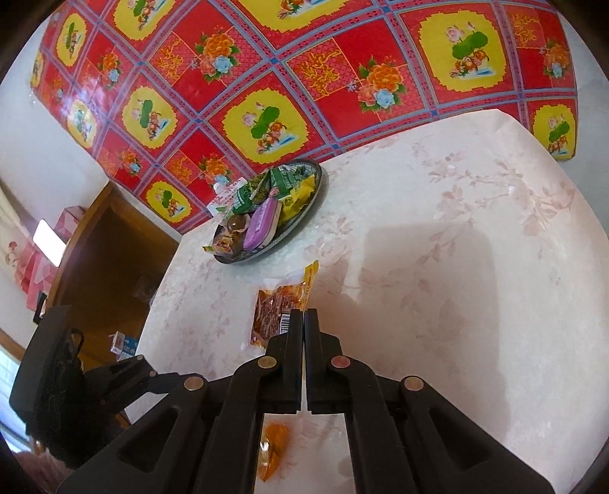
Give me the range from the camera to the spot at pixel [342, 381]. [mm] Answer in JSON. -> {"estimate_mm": 73}
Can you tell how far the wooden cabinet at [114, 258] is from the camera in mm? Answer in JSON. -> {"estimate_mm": 616}
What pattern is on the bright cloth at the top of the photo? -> It has a grid of red squares with yellow patches, cartoon-like figures and flower bunches.
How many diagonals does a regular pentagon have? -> Five diagonals
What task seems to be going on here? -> The gripper seems to be picking up or moving a wrapped snack on the table, perhaps to or from the dish.
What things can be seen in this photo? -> There is a black gripper, a pale table covering, a dark dish of wrapped snacks, loose packets, a colourful cloth and a brown wooden piece of furniture.
